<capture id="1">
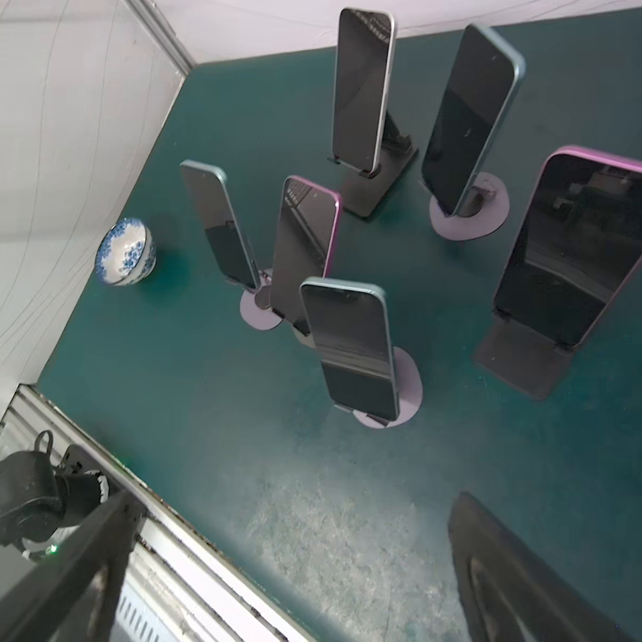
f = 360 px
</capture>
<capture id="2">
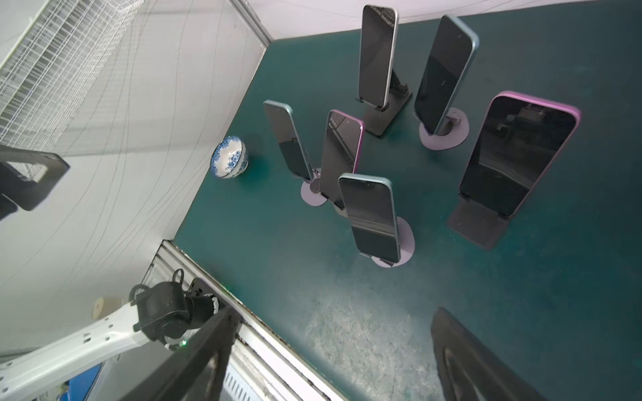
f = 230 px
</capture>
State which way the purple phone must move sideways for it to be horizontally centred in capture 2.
left

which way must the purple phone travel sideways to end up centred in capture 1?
left

